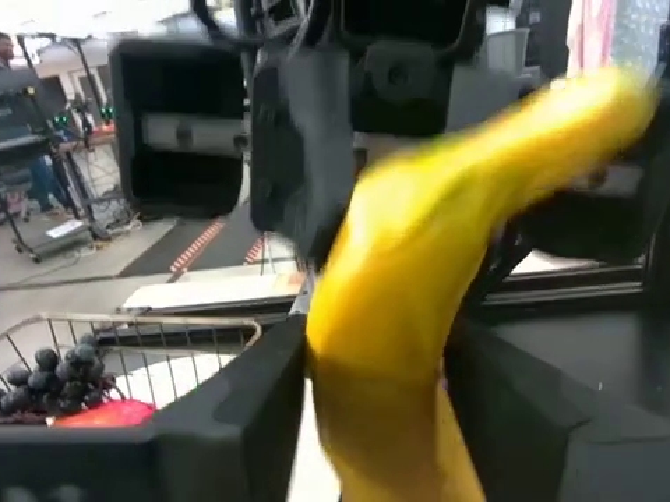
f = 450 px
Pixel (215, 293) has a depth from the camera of 70 centimetres.
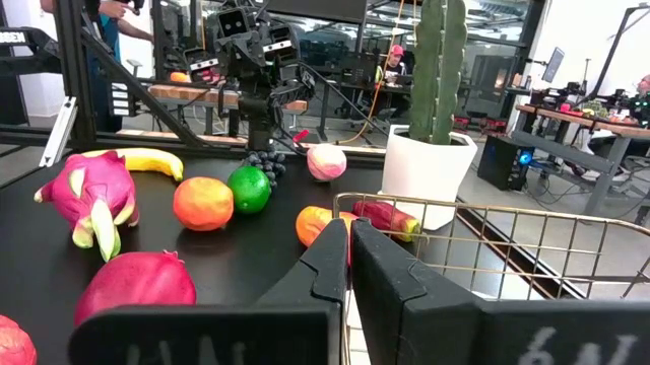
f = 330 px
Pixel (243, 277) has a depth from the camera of 36 centimetres.
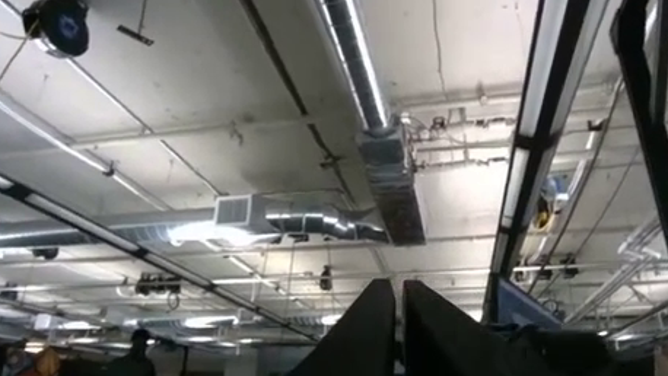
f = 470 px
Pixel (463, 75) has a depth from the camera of 183 centimetres.
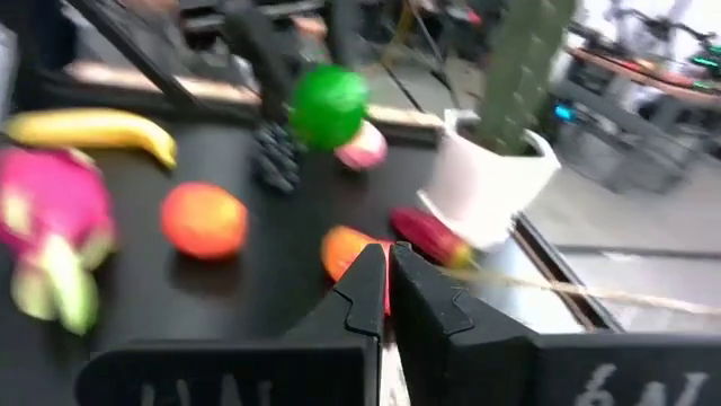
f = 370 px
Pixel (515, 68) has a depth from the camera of 39 centimetres.
